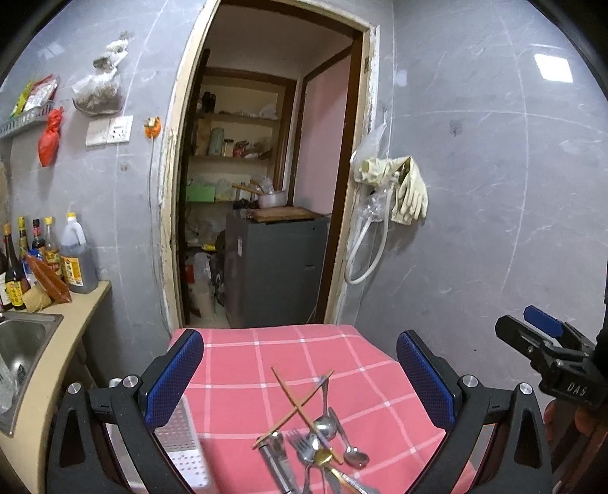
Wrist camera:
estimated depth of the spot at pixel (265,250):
1.202 m
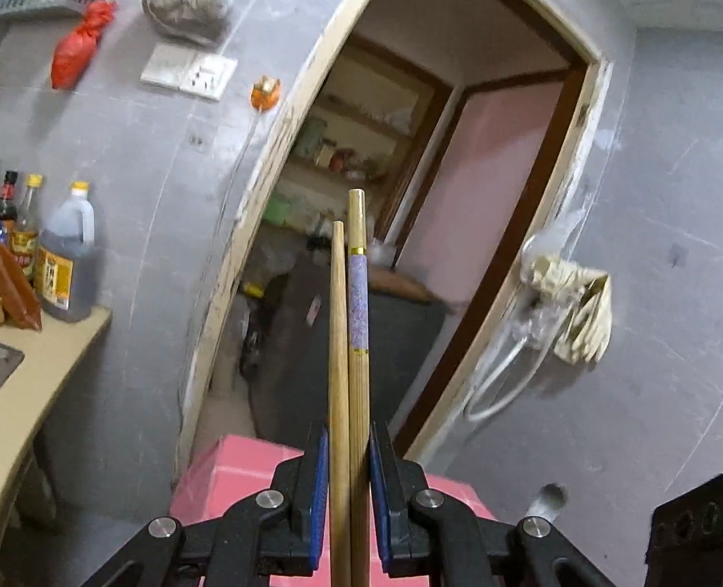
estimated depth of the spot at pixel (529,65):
1.288 m
